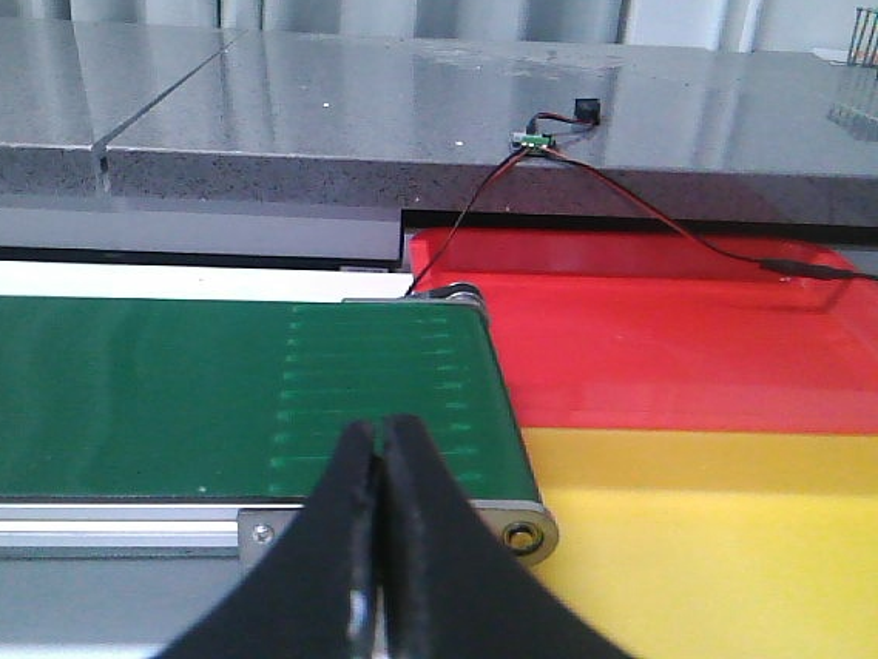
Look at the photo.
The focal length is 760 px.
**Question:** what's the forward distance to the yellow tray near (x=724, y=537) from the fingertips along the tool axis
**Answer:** 190 mm.

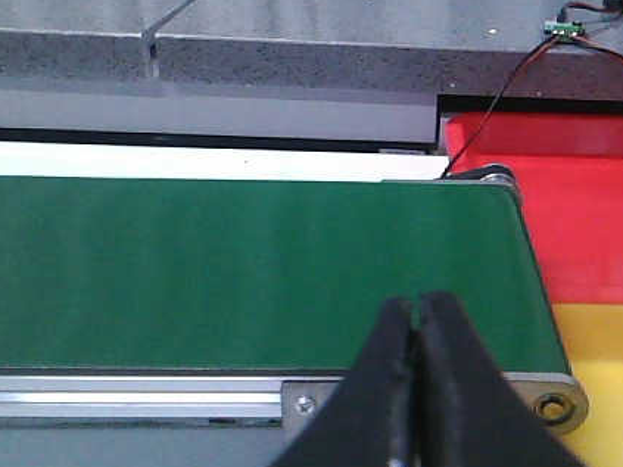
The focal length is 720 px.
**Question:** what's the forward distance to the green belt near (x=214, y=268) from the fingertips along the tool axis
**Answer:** 189 mm.

